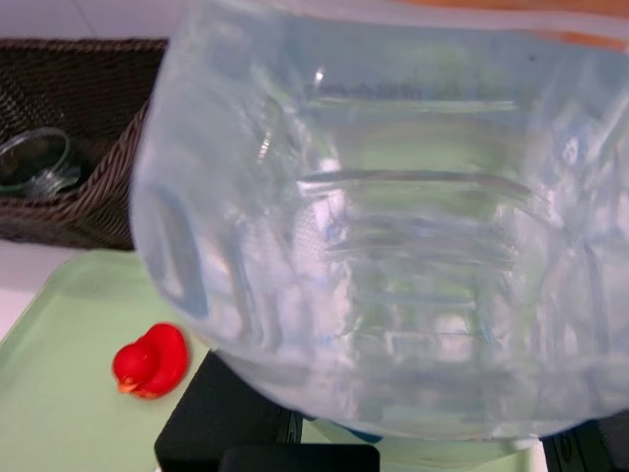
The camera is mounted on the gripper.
Query: How far does the spot at <140, 294> sit from the spot at <103, 183>? [centimetres]
Result: 10.1
Query: How far does the spot at <11, 300> sit from the spot at <65, 235>? [centimetres]
Result: 8.4
Query: How far does the spot at <120, 265> sit from the spot at <78, 338>? [centimetres]
Result: 6.7
